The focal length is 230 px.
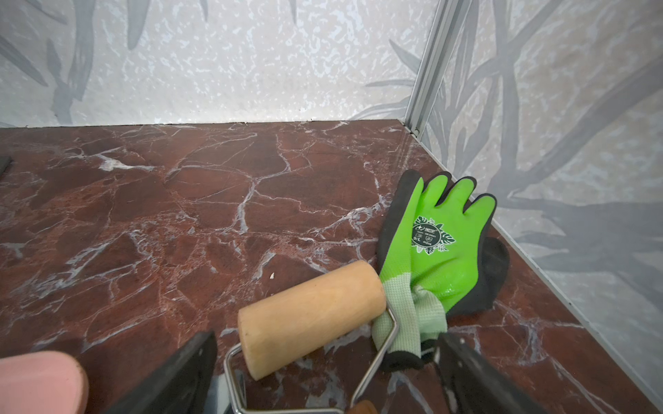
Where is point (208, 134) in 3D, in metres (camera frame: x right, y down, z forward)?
(-0.175, -0.105, 0.353)

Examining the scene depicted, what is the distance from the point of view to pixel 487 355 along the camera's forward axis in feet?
0.557

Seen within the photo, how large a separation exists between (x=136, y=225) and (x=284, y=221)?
143 mm

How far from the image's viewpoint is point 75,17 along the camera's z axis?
301 millimetres

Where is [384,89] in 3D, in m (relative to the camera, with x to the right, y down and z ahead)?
(0.115, -0.210, 0.439)

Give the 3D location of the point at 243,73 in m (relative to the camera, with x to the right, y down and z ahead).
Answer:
(-0.130, -0.205, 0.378)

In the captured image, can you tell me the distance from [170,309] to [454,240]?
24.6 cm

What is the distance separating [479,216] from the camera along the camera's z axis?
0.235m

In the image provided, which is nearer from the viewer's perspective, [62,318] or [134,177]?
[62,318]

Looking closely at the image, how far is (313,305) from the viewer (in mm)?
148

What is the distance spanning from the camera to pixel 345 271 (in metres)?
0.167

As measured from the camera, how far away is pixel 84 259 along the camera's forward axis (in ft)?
0.653

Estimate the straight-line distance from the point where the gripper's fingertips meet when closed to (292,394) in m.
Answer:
0.081

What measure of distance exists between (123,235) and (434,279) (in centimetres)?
28.1

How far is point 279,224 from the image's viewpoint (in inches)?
9.56

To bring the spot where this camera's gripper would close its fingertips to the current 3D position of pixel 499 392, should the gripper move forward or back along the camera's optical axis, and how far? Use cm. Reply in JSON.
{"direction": "back", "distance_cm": 3.2}

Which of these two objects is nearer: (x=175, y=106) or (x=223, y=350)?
(x=223, y=350)

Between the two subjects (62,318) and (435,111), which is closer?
(62,318)

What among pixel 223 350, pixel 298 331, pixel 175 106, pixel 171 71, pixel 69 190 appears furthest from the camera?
pixel 175 106

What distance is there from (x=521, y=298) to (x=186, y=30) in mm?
497

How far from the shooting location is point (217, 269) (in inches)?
7.96

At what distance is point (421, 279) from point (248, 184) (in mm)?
210

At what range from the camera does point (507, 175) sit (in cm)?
31.5

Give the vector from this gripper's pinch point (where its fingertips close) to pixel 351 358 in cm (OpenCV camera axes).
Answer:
(1.8, 4.8, 6.9)

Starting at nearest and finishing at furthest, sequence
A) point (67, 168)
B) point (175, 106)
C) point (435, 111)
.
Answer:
point (67, 168) → point (175, 106) → point (435, 111)

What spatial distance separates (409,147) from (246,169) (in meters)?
0.249

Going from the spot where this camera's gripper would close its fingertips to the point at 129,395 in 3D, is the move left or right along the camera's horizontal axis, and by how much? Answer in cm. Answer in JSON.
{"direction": "left", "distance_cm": 5.3}
